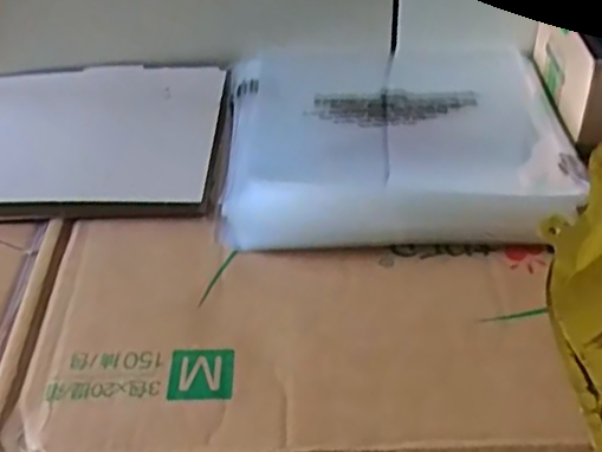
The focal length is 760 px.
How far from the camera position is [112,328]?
0.43 meters

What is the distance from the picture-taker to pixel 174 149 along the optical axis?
2.043 feet

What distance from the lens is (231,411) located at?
38.4 centimetres

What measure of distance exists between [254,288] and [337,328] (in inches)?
2.35

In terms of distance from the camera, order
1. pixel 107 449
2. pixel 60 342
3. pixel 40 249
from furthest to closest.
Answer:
pixel 40 249 > pixel 60 342 > pixel 107 449

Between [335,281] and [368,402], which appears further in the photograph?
[335,281]

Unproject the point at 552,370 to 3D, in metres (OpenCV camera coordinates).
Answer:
(0.127, 0.073, 0.392)

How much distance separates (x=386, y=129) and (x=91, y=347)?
0.824 ft

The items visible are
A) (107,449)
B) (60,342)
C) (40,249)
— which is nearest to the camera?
(107,449)

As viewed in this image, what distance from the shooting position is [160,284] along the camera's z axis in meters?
0.45

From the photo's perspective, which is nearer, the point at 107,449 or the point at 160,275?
the point at 107,449

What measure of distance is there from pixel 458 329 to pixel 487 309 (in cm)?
2.4

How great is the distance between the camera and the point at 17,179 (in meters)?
0.56

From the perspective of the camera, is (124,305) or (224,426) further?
(124,305)

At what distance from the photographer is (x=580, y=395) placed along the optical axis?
38.2 centimetres

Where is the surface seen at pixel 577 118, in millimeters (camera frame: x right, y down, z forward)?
(187, -72, 526)

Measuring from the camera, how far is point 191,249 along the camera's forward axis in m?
0.48

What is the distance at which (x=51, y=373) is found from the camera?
40.7cm

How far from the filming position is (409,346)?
0.41m

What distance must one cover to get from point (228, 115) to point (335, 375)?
24.3 centimetres

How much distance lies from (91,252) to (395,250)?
0.634ft

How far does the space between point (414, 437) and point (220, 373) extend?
106mm

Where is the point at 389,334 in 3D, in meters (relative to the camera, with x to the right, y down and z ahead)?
(0.048, 0.059, 0.420)
